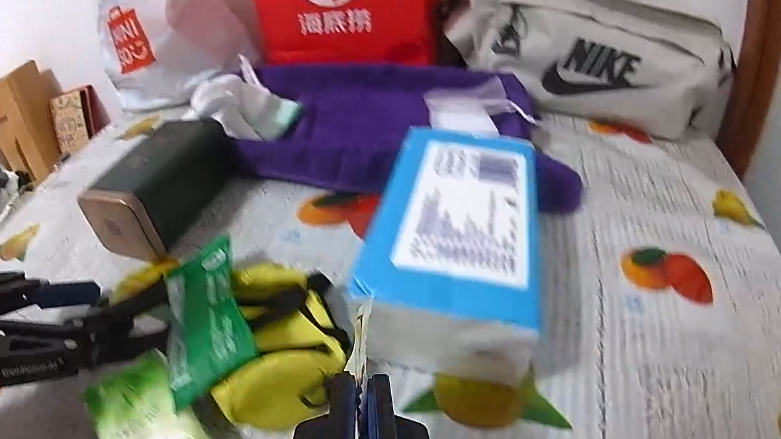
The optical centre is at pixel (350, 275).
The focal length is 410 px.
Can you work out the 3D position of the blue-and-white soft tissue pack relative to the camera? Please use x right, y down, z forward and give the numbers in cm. (3.9, -0.5, 18.2)
